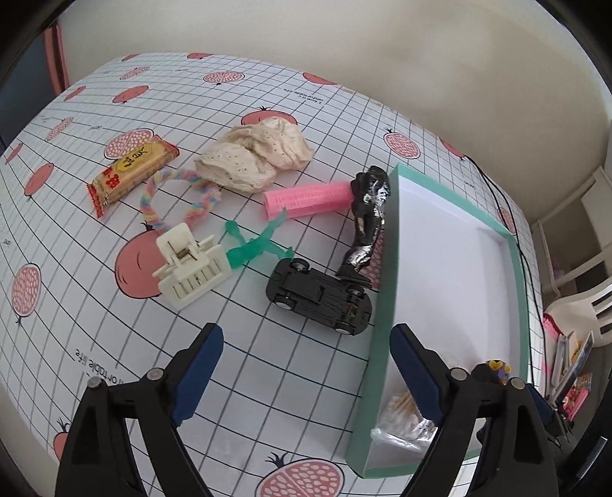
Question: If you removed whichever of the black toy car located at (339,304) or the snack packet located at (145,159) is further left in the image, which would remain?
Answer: The black toy car.

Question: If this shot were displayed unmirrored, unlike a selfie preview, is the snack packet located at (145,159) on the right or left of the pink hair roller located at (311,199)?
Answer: Left.

